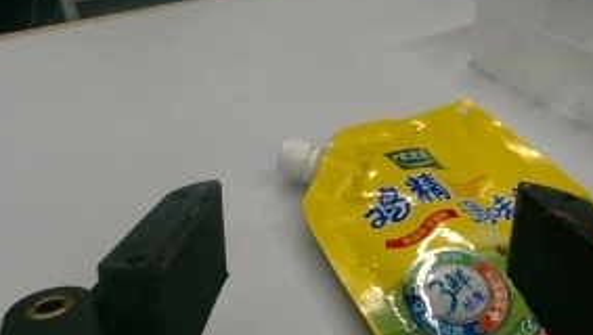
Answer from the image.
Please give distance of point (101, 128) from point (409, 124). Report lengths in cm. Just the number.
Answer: 19.5
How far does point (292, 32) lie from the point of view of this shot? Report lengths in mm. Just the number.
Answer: 417
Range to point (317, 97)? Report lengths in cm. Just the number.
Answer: 33.3
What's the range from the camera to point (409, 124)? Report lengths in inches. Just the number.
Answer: 11.0
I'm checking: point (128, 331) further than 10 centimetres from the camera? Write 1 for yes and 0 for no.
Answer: 0
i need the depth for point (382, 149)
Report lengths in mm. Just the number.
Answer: 254
